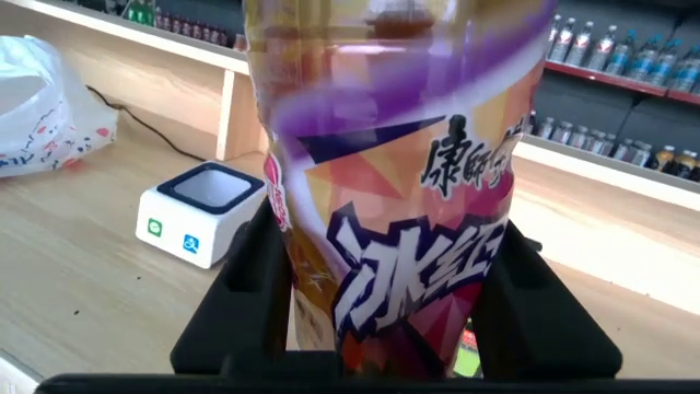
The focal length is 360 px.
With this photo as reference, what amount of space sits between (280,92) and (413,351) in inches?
2.57

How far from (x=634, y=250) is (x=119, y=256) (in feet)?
2.091

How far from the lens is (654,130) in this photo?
5.349 feet

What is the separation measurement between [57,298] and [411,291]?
1.018ft

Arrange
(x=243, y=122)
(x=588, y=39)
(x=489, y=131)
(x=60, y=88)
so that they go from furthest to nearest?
(x=588, y=39)
(x=243, y=122)
(x=60, y=88)
(x=489, y=131)

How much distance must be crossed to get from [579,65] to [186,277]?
1867 millimetres

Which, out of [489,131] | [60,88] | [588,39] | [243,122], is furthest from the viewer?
[588,39]

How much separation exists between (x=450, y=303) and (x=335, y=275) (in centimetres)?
2.8

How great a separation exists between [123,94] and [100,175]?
445mm

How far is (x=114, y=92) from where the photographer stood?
0.811 meters

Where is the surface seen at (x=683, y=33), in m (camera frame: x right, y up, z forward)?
(1.386, 0.677, 1.444)

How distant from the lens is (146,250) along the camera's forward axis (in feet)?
1.114

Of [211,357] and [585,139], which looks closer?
[211,357]

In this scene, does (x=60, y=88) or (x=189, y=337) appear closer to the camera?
(x=189, y=337)

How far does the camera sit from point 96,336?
246mm

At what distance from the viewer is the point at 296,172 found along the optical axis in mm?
67

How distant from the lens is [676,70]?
1437 millimetres

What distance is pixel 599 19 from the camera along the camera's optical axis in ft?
5.052

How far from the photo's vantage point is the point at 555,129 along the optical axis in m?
1.644

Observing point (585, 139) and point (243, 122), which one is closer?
point (243, 122)

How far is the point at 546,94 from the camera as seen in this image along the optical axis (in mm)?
1779

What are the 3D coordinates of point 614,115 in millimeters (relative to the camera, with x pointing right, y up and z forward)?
(1282, 394, 1678)

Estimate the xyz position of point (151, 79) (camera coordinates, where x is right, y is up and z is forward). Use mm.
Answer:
(-412, 251, 748)
